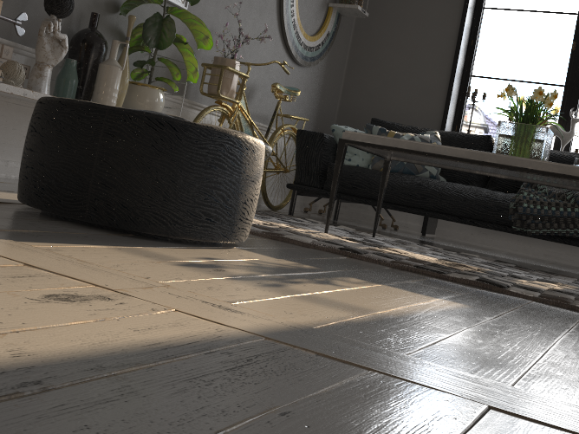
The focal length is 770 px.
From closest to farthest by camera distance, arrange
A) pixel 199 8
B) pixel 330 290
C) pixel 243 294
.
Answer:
pixel 243 294, pixel 330 290, pixel 199 8

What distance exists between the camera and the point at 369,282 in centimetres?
211

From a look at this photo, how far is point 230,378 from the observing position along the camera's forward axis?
867 mm

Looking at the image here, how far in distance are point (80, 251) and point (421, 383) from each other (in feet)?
2.78

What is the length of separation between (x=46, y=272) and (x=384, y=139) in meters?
2.37

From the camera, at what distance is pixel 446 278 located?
104 inches

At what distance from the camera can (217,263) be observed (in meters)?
1.85

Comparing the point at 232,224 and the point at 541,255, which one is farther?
the point at 541,255

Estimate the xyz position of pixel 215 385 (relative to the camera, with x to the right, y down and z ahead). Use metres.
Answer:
(-0.08, 0.18, 0.83)

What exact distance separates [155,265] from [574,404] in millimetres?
854

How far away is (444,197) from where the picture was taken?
4.59 metres

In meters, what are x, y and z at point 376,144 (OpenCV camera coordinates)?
(0.39, -0.33, 3.46)

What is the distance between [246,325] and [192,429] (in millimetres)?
491

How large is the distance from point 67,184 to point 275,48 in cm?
366

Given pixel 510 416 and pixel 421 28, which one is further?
pixel 421 28

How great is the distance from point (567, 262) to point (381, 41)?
7.74 feet

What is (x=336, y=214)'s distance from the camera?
19.0 ft

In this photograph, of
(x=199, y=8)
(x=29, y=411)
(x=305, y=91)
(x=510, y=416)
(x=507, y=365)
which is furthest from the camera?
(x=305, y=91)

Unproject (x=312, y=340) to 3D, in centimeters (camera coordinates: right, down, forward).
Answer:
(3, 18, 116)

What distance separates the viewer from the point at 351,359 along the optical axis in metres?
1.08

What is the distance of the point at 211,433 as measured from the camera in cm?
68

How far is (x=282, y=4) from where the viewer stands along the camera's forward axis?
5388 millimetres

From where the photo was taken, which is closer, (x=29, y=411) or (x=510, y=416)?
(x=29, y=411)
